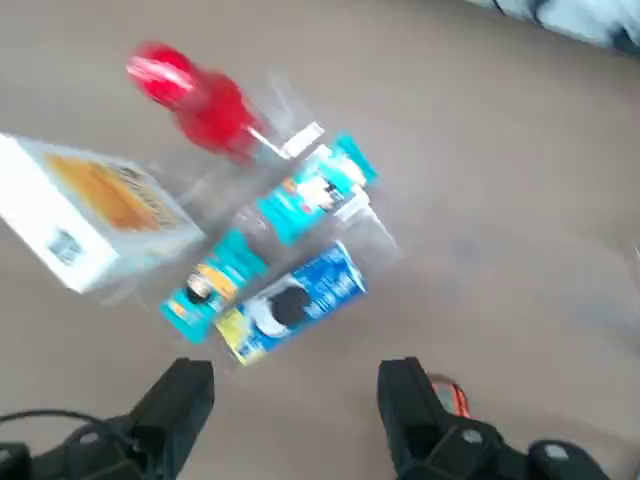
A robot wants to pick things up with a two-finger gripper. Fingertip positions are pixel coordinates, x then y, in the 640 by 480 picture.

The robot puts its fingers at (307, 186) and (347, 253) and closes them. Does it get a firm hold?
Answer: No

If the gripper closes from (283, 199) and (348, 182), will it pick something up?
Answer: No

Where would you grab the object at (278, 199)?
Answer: [[294, 164], [336, 217]]

